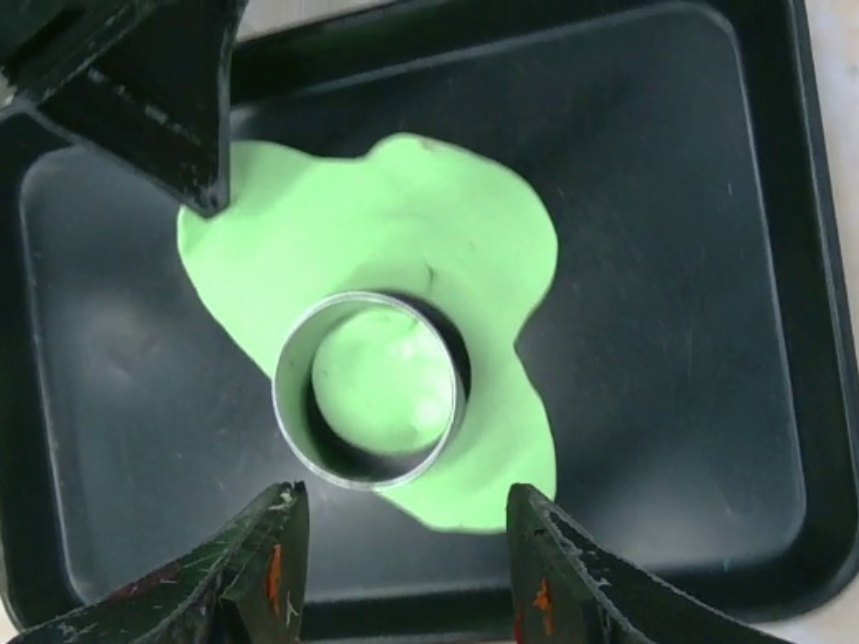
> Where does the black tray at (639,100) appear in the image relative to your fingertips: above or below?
Above.
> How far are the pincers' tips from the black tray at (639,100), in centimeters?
20.0 centimeters.
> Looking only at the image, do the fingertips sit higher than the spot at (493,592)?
Yes.
